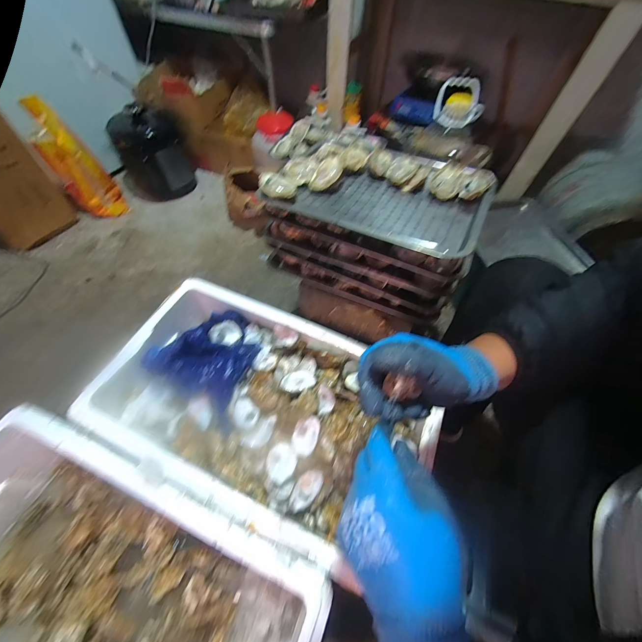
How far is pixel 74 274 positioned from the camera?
1099mm

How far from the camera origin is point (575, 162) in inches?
42.26

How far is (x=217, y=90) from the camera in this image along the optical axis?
138.8 centimetres

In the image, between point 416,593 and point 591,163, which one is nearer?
point 416,593

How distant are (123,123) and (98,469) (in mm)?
1218

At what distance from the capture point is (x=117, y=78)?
3.775ft

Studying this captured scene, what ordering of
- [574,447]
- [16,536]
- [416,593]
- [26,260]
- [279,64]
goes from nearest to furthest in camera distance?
[416,593], [574,447], [16,536], [26,260], [279,64]

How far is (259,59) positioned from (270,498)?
5.034 ft

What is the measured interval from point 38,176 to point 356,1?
1411 mm

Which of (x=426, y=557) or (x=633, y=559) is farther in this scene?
(x=633, y=559)

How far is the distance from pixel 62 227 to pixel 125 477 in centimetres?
124.9

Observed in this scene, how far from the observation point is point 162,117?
120.0cm

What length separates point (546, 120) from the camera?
3.689ft

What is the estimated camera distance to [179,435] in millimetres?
559

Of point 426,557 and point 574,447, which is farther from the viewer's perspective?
point 574,447

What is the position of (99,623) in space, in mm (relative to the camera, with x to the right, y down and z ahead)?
(-407, 557, 519)

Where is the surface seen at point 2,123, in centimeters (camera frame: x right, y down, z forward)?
(-106.6, -66.1, 94.9)

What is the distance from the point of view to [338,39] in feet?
3.208

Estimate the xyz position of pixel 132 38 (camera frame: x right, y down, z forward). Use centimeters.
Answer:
(-85.9, -128.6, 128.1)

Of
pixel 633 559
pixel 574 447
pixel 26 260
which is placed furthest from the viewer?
pixel 26 260

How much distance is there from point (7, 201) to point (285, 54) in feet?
4.259

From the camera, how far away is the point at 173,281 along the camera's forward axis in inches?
39.93

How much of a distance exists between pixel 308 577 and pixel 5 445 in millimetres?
659
